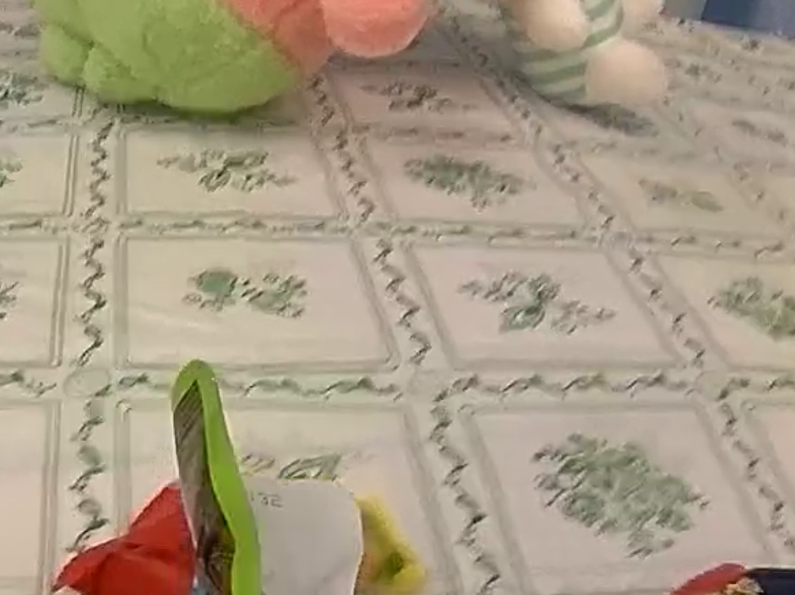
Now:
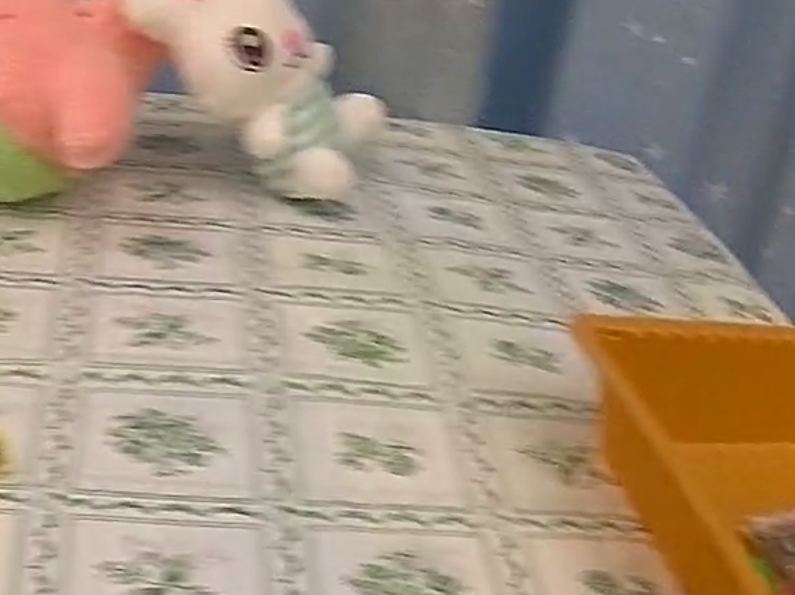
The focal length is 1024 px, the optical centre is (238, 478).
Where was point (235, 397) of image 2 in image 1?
[681, 408]
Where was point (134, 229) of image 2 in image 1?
[406, 148]
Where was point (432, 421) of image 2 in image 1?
out of view
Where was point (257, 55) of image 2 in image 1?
out of view
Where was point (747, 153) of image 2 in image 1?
out of view
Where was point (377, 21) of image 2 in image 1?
out of view
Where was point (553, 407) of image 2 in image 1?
out of view
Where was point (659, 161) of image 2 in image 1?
out of view
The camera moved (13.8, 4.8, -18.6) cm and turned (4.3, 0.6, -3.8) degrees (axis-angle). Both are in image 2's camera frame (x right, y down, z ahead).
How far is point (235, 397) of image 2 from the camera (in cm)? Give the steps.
Same point in image 1: (681, 408)
Lens distortion: too large to triangulate
Depth ≈ 48.9 cm
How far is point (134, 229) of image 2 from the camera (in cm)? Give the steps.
Same point in image 1: (406, 148)
Lens distortion: too large to triangulate
Depth ≈ 60.4 cm
